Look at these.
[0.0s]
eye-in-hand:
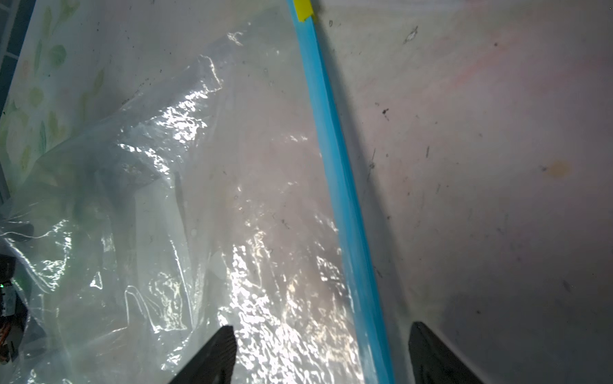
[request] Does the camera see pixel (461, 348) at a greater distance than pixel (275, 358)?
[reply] no
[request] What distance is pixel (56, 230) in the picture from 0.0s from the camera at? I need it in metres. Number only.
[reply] 0.285
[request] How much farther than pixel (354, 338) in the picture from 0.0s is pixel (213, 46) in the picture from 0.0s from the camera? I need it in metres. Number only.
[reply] 0.063
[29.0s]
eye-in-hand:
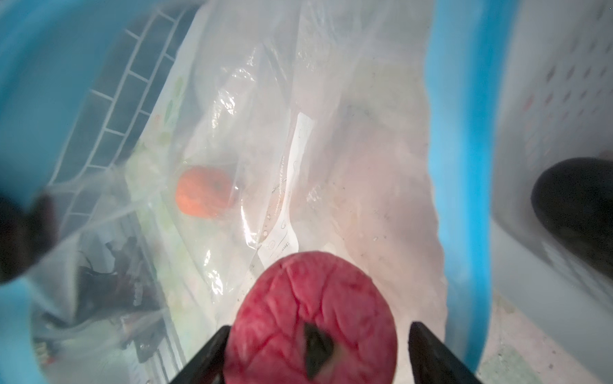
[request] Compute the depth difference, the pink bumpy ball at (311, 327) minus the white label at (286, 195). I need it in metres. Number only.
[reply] -0.182
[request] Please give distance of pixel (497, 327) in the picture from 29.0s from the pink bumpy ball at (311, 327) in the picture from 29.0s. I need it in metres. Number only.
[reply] 0.142
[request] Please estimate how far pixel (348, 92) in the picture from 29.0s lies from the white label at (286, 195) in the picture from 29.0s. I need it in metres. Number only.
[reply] 0.117
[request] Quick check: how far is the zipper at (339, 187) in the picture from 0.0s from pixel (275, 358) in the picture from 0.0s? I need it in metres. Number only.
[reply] 0.105
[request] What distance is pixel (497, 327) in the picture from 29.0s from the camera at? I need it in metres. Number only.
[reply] 0.137
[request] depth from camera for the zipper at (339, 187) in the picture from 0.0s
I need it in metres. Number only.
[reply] 0.126
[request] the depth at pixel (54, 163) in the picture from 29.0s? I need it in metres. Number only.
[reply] 0.499
